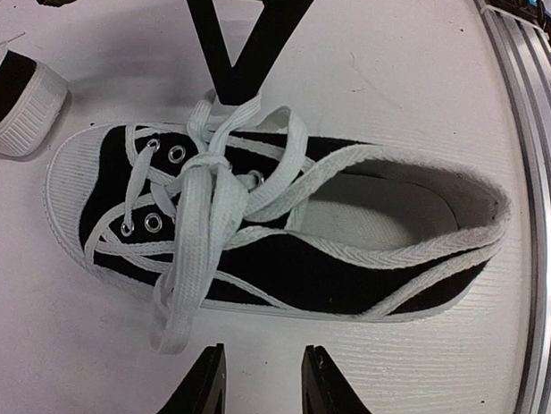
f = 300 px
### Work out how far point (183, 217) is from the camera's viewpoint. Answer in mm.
91 mm.

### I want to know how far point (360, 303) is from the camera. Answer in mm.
108 mm.

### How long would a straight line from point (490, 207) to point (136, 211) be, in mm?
147 mm.

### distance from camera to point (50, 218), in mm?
137 mm.

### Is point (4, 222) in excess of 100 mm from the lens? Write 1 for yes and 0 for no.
1

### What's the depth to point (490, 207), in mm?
92 mm.

